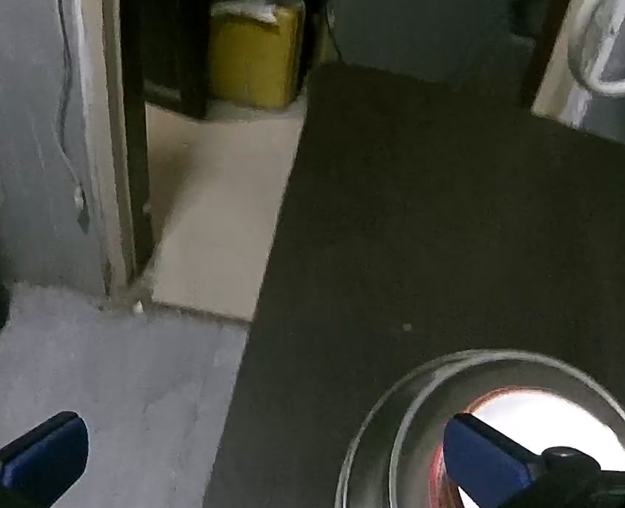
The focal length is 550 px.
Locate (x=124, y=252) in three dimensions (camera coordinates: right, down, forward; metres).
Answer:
(-0.398, -0.004, 1.128)

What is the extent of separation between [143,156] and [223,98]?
0.791 m

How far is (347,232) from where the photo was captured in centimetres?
35.1

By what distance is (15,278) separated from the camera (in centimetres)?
118.3

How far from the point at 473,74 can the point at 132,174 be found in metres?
0.737

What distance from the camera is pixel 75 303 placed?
3.858 ft

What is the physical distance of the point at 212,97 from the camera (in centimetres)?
181.4

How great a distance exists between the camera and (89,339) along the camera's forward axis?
1.118 meters

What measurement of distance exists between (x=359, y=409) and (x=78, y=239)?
3.175 ft

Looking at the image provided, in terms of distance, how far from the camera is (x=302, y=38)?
5.558 ft

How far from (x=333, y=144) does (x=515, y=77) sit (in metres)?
0.828

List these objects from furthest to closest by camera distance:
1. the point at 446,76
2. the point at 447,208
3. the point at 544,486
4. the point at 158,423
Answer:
1. the point at 446,76
2. the point at 158,423
3. the point at 447,208
4. the point at 544,486

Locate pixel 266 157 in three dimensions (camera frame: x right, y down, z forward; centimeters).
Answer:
(-13.6, -29.0, 163.7)

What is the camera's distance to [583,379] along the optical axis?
0.711ft

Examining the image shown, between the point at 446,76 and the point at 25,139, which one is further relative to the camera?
the point at 446,76

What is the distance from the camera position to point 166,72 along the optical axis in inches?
63.81

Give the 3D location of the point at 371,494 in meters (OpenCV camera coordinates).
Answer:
(0.024, 0.091, 0.196)

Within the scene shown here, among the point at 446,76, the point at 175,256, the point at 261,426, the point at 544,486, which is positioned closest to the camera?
the point at 544,486

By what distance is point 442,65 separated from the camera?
110.4cm

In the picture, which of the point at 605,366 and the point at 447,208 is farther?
the point at 447,208

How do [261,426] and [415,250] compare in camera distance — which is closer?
[261,426]

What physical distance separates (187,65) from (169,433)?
1.103 meters

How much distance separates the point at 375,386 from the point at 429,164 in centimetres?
20.7
